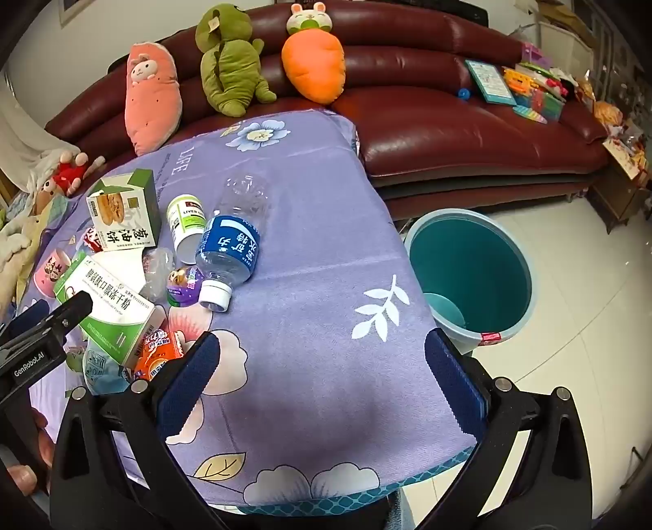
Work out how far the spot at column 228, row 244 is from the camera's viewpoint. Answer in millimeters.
225 millimeters, roughly.
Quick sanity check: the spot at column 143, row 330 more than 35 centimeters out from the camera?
No.
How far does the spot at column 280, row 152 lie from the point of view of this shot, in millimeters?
The spot at column 280, row 152 sits about 419 millimeters away.
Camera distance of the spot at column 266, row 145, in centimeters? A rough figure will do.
That's 44 centimeters.
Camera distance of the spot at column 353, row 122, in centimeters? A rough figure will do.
Somewhere near 65 centimeters.
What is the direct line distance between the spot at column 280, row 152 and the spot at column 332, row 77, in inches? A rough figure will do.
Straight line: 23 inches.
